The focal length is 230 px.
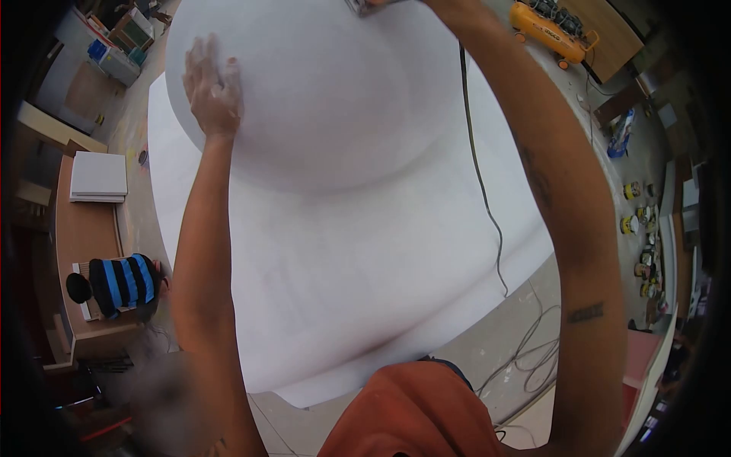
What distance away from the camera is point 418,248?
56.3 cm

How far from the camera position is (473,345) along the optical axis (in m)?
1.247

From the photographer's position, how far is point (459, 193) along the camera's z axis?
544 millimetres

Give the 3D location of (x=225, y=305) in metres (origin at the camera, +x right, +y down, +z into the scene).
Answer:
(-0.160, 0.102, 0.227)

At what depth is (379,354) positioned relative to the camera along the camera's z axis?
0.625 m

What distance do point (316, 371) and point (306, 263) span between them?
348 mm

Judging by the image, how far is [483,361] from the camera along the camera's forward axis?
122.0 cm

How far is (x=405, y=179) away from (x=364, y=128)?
0.178 meters

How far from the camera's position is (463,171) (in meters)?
0.533

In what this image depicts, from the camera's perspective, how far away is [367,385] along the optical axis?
0.319 metres

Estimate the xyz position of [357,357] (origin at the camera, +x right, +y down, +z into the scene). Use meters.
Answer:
(-0.012, 0.410, 0.605)

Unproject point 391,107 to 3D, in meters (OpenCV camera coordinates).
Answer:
(0.048, -0.180, 0.346)

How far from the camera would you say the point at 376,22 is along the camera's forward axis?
23.1cm

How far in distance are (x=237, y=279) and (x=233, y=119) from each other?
39.3 cm

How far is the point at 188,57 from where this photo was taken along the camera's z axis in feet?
0.708
